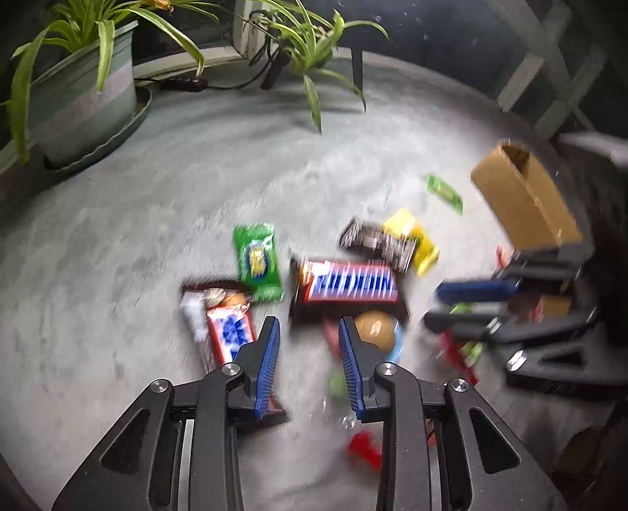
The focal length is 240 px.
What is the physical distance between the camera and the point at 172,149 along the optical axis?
16.8 centimetres

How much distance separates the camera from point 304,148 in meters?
0.194

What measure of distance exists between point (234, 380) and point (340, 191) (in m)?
0.151

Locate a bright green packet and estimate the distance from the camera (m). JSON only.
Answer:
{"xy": [257, 260], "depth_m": 0.140}

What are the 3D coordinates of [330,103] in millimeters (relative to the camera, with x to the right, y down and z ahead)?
(24, -183, 238)

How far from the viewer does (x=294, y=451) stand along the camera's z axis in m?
0.102

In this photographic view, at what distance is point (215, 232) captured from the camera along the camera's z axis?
14.6 cm

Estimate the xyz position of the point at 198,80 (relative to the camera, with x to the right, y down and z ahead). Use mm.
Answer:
(-135, -217, 207)

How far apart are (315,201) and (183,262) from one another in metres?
0.099

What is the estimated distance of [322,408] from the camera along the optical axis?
0.115m

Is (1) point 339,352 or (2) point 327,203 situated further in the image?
(2) point 327,203

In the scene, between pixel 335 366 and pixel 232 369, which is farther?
pixel 335 366

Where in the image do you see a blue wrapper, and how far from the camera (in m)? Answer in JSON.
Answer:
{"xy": [397, 344], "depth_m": 0.131}

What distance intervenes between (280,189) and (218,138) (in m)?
0.081

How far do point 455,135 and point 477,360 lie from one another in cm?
32.3

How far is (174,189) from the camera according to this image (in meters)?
0.153

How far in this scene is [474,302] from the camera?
13.7cm

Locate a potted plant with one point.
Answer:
(83,94)

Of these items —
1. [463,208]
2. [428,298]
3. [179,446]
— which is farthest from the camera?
[463,208]

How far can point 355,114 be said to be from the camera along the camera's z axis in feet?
0.781
